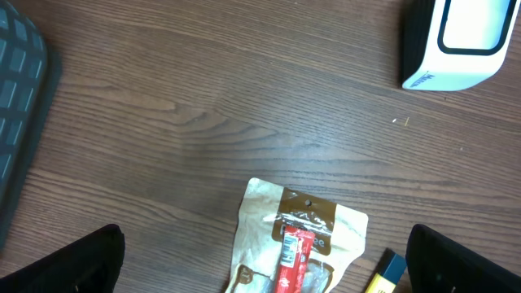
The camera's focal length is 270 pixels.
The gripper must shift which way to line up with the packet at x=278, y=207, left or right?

right

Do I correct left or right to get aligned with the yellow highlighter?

right

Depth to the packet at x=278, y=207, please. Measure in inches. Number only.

12.4

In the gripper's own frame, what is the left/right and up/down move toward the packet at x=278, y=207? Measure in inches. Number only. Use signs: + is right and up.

(0.7, -5.2)

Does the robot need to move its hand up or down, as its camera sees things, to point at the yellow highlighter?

down

